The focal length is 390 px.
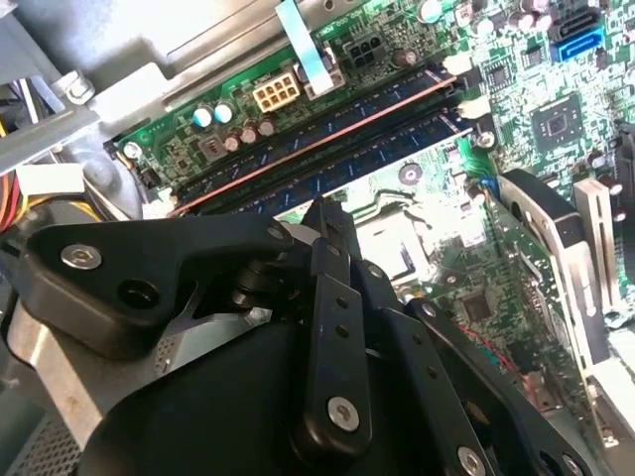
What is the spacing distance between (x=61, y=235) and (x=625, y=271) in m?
0.279

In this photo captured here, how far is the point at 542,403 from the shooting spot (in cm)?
24.4

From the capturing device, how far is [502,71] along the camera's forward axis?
17.3cm

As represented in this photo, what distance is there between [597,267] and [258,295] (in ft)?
0.665

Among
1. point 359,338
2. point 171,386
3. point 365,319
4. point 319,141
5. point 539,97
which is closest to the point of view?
point 171,386

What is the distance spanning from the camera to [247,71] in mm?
174

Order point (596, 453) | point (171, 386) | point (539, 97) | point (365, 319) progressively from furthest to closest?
point (596, 453)
point (539, 97)
point (365, 319)
point (171, 386)

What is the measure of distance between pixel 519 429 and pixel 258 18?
182 mm

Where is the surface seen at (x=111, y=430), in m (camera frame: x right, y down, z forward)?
(-0.027, 0.025, 0.051)

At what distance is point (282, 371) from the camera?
0.074m

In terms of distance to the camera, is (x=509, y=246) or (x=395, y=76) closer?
(x=395, y=76)

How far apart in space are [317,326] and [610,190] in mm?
188

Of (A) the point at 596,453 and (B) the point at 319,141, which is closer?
(B) the point at 319,141

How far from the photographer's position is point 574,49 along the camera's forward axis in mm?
164

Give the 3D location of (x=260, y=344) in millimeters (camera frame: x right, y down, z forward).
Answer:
(-11, 21, 77)

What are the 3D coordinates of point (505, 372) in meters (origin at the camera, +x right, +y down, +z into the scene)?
(0.124, 0.089, 0.255)

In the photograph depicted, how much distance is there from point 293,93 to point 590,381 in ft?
0.610

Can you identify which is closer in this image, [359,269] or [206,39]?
[359,269]

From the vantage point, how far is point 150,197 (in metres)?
0.207

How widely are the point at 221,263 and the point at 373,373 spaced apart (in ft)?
0.143

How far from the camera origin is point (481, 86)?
17.8cm

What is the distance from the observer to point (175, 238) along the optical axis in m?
0.086

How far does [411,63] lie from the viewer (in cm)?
16.2
